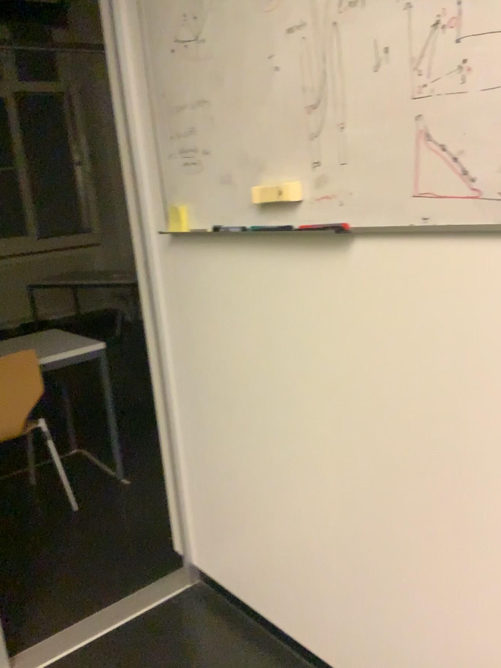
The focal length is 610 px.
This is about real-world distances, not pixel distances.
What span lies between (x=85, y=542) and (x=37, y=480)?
68cm

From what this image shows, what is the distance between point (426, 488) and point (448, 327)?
0.37 meters

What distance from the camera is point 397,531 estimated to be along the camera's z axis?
4.58 ft

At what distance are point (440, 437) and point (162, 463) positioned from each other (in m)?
1.19

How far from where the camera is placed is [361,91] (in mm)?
1173

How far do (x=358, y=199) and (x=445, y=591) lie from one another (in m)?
0.86

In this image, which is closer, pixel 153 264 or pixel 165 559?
pixel 153 264

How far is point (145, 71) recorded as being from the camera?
5.73 feet

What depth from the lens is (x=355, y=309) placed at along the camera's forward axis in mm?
1345

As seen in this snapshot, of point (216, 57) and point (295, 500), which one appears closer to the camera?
point (216, 57)

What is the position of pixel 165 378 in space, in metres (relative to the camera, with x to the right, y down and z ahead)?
(-0.29, 0.15, 2.06)

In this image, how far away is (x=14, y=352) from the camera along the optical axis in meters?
2.75

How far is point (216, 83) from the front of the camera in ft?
5.00

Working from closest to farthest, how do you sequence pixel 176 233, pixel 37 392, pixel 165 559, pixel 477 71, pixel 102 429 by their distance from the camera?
pixel 477 71 < pixel 176 233 < pixel 165 559 < pixel 37 392 < pixel 102 429

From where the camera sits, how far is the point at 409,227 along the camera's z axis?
116cm

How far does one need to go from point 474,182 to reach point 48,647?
1861 millimetres

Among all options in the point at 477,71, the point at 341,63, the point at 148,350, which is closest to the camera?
the point at 477,71

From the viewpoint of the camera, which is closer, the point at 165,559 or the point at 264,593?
the point at 264,593

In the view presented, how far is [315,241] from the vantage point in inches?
55.2

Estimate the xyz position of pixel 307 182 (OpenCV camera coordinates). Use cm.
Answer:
(13, -34, 135)

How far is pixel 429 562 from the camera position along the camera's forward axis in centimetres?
134

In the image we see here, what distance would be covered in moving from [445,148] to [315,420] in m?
0.73

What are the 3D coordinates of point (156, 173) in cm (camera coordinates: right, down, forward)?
(-28, -48, 182)
